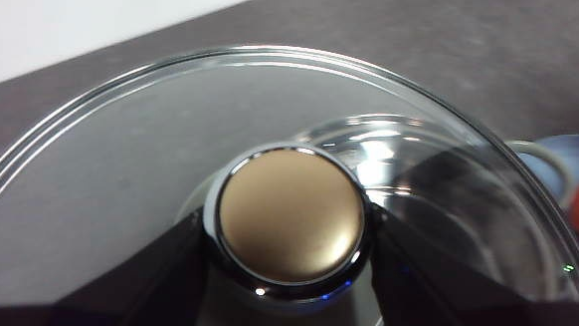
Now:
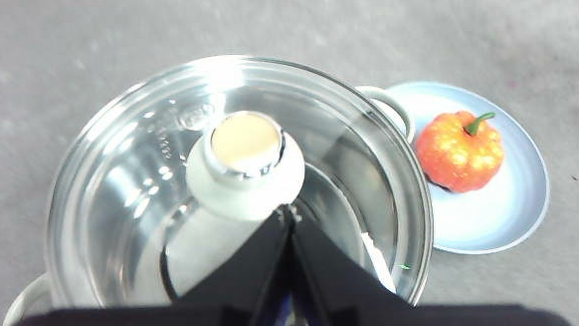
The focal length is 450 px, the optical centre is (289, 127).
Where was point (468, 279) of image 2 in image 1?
out of view
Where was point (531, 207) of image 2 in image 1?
out of view
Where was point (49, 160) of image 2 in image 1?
hidden
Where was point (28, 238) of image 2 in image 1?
hidden
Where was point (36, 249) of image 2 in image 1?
hidden
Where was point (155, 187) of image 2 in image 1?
hidden
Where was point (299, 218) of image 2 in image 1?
on the gripper
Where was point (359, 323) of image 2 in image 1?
on the gripper
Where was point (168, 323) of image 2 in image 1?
on the gripper
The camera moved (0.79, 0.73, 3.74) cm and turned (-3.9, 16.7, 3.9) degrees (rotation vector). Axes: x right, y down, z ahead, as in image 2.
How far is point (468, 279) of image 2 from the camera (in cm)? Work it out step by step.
In image 1: out of view, so can't triangulate
Depth ≈ 41.1 cm
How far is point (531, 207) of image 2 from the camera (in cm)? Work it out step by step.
In image 1: out of view, so can't triangulate
Depth ≈ 43.9 cm
